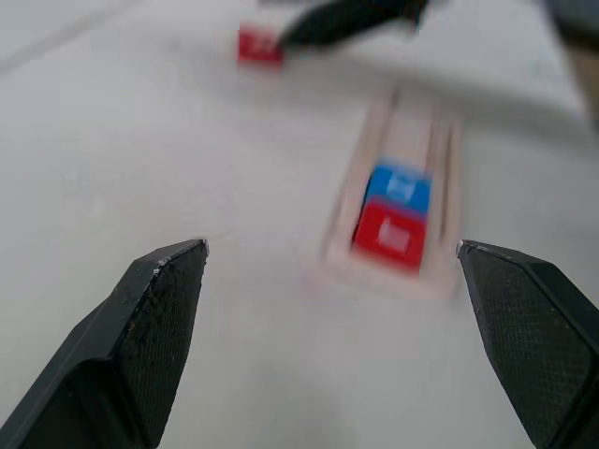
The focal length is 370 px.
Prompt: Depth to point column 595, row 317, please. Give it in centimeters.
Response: 6.3

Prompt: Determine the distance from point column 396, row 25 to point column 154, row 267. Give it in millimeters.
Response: 215

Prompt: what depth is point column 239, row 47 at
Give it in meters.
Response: 0.268

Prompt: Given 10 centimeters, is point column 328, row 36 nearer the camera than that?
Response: no

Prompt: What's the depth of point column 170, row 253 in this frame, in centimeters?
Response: 8.3

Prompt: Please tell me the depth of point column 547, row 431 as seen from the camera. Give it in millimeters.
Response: 65

